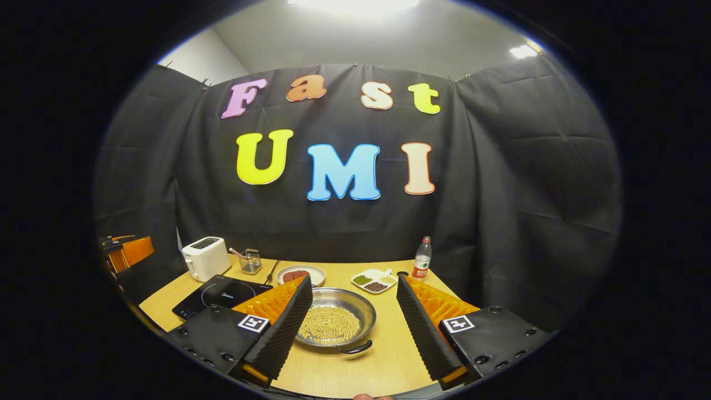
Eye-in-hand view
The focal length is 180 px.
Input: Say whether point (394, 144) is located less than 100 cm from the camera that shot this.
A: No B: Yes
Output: B
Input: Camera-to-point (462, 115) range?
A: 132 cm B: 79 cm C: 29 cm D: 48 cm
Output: B
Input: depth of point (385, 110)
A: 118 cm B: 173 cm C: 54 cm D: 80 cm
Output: D
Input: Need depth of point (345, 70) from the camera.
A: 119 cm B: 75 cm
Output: B
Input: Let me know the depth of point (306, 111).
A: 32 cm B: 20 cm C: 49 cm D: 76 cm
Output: D
